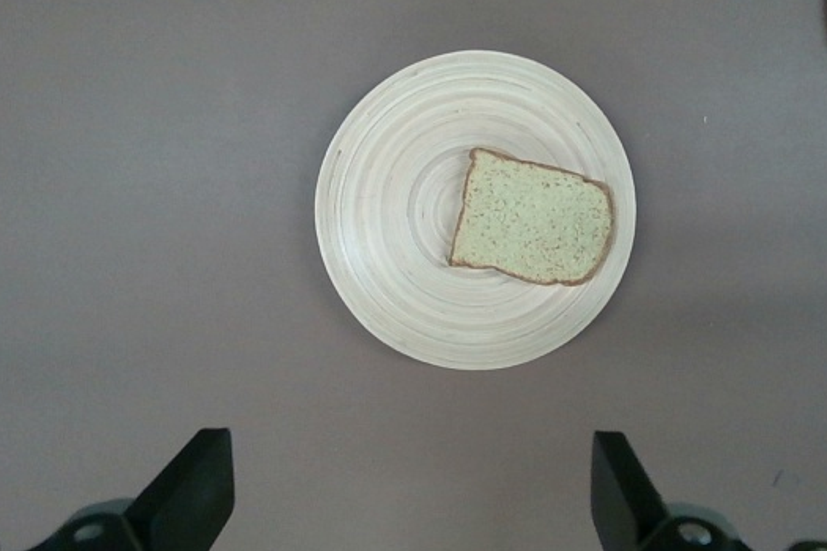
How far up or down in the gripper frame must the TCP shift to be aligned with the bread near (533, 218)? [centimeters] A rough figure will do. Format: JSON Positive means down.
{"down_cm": -4}
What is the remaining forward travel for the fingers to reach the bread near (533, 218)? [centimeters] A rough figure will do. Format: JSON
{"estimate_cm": 42}
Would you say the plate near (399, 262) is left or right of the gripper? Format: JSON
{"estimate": "left"}
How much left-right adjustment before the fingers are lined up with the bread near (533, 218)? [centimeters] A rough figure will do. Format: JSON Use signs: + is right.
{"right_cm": 9}
